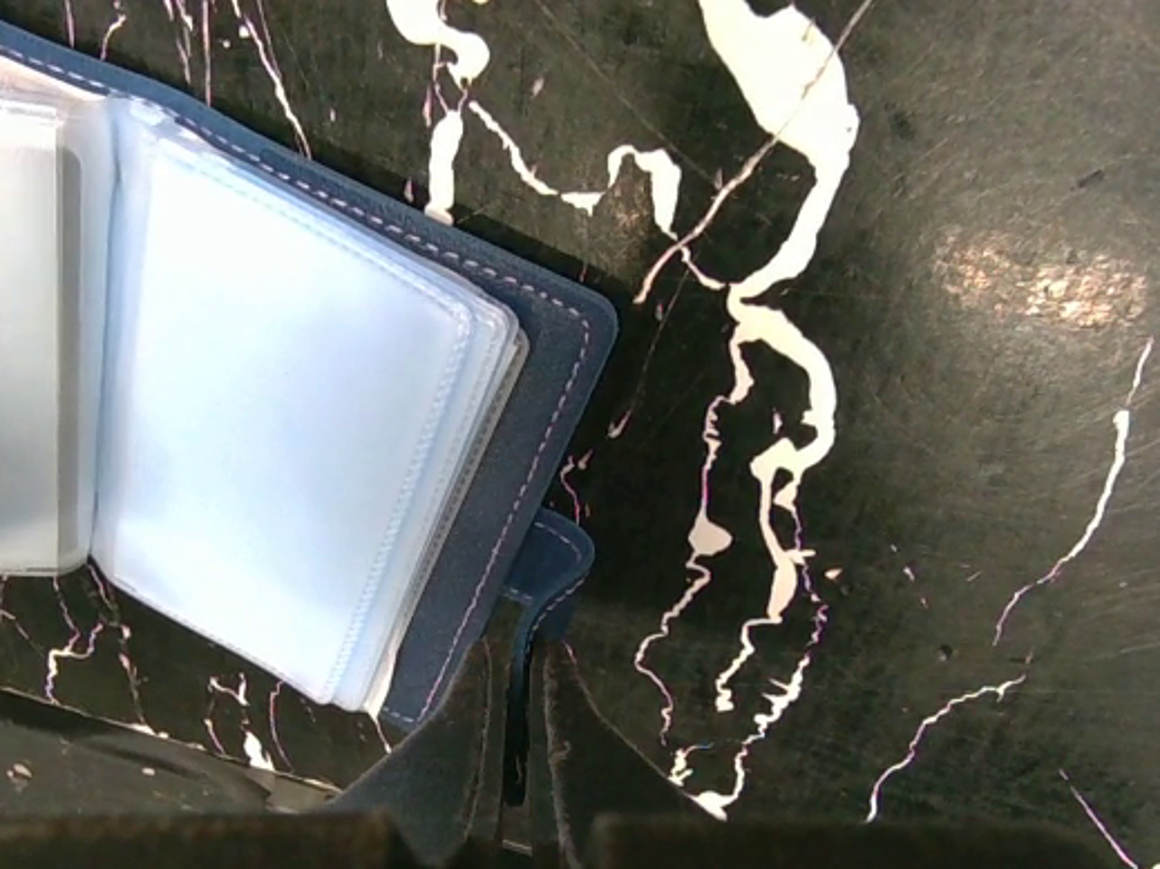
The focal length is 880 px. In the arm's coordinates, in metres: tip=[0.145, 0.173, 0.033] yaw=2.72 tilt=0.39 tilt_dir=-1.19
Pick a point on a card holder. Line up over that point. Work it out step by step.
Card holder: pixel (309, 468)
Where the gripper would land: (547, 605)
Error right in the picture ≈ -0.040 m
Error up in the picture ≈ 0.028 m
Picture right, in the arm's axes = (cos(yaw), sin(yaw)) = (cos(2.72), sin(2.72)) = (-0.912, 0.409)
Picture up, in the arm's axes = (-sin(yaw), cos(yaw)) = (-0.409, -0.912)
Move = error right × picture right + error up × picture up = -0.040 × (-0.912, 0.409) + 0.028 × (-0.409, -0.912) = (0.025, -0.042) m
New position = tip + move = (0.145, 0.173) + (0.025, -0.042) = (0.170, 0.131) m
Distance to move = √(0.025² + (-0.042)²) = 0.049 m
Lined up already (within 0.02 m)? 0.049 ≥ 0.02, so no
